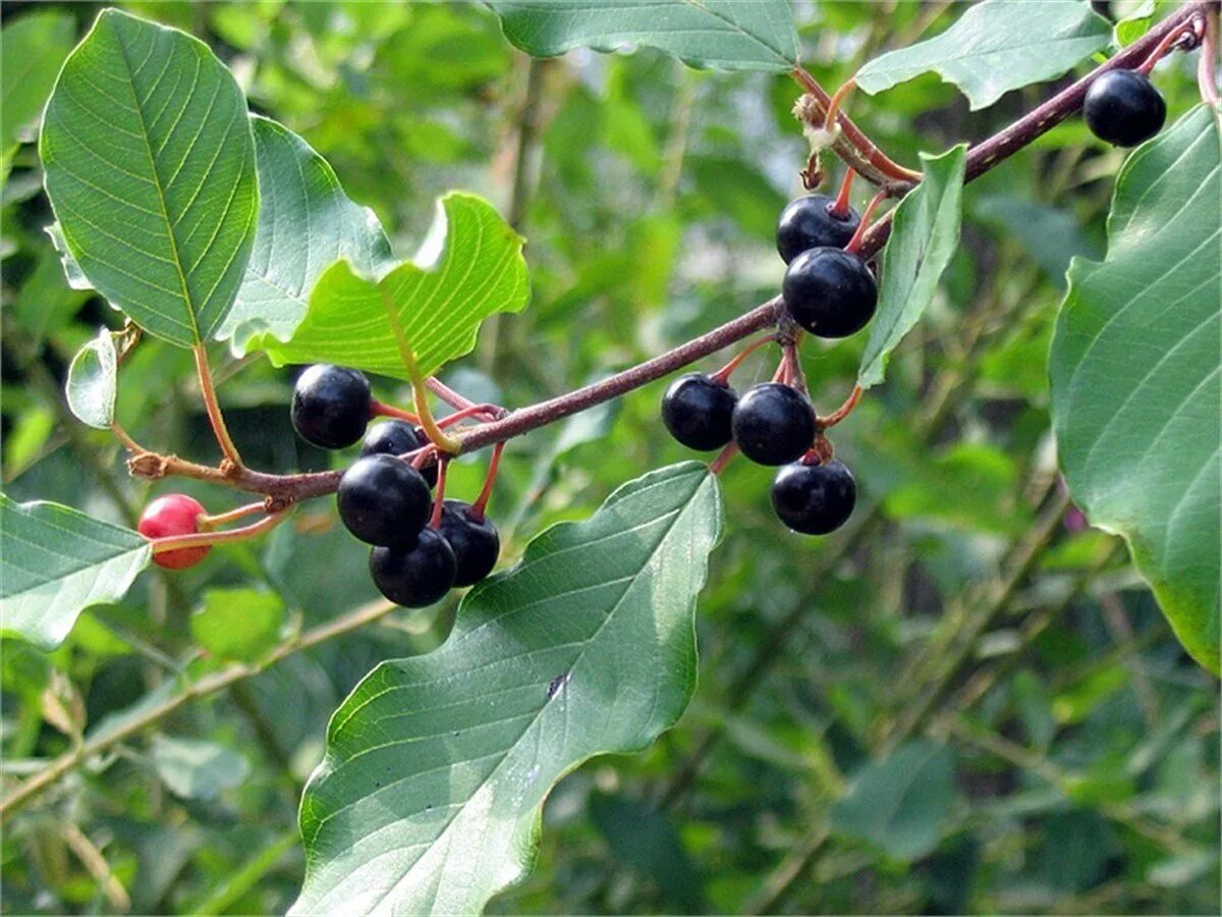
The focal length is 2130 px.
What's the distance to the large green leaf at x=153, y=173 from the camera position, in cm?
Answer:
18.3 cm
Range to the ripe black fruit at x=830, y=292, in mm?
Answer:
178 mm
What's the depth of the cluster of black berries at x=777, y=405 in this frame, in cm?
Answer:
18.2 cm
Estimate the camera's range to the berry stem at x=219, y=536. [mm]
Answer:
187 mm
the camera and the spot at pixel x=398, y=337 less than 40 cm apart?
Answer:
yes
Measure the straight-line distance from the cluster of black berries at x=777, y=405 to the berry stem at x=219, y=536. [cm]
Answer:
5.0 cm
